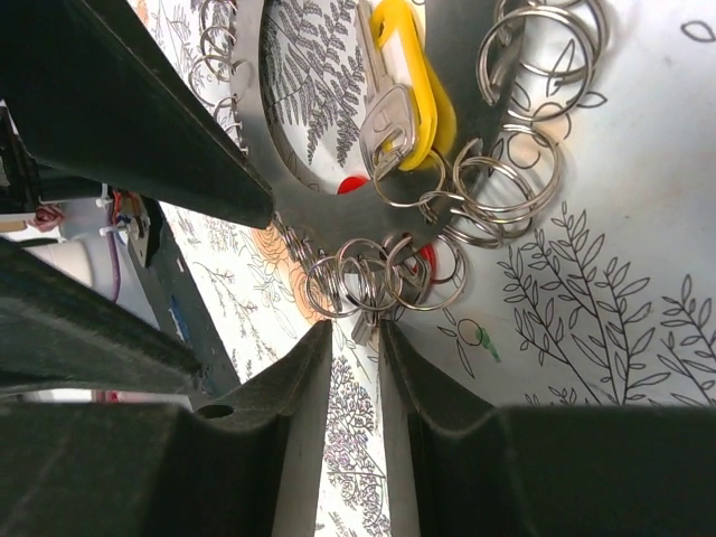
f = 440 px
The yellow-tagged key @ (392, 17) sits 94mm from the gripper's fingertips.
